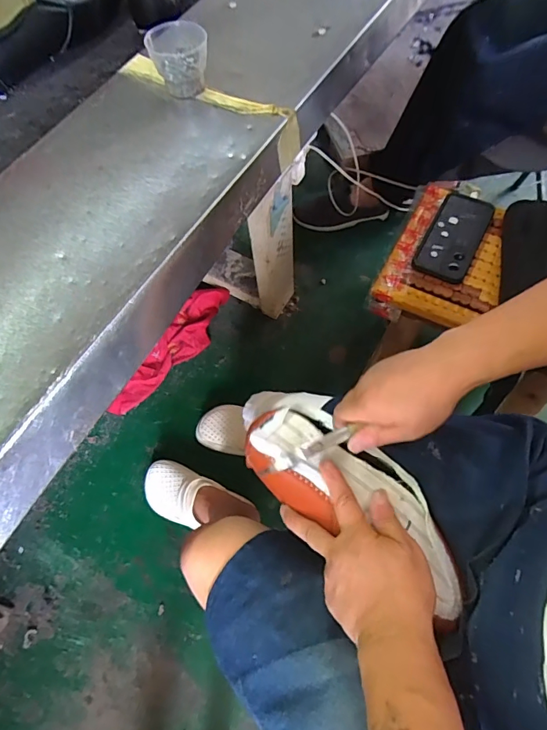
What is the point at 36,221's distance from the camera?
1.360 ft

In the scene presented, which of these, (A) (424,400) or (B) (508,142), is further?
(B) (508,142)

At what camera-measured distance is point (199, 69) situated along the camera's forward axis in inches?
18.06

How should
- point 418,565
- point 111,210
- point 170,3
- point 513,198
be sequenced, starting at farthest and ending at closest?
point 513,198, point 170,3, point 111,210, point 418,565

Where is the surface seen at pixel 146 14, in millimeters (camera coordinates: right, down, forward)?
(-174, -481, 588)

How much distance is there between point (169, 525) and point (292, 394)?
57.7 centimetres

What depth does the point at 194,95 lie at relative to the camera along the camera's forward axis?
470 millimetres

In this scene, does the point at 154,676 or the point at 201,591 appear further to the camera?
the point at 154,676

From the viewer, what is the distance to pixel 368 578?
0.352 meters

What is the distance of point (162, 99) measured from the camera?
47.4 centimetres

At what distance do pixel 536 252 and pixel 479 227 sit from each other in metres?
0.093

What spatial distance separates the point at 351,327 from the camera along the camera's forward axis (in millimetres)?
1209

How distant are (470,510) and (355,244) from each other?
3.372 ft

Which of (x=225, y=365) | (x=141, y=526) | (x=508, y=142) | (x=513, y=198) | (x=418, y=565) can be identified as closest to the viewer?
(x=418, y=565)

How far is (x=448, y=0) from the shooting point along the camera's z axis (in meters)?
1.700

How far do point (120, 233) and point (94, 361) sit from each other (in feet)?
0.433

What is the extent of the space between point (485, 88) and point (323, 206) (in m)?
0.589

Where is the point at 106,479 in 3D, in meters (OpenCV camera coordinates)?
(-0.394, 0.269, 1.011)

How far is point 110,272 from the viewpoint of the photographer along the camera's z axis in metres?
0.389

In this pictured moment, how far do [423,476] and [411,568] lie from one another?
0.337ft

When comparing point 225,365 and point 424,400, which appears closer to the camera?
point 424,400

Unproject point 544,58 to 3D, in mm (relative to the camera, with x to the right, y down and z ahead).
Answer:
(482, -542, 760)

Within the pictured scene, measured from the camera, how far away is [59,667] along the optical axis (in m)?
0.862
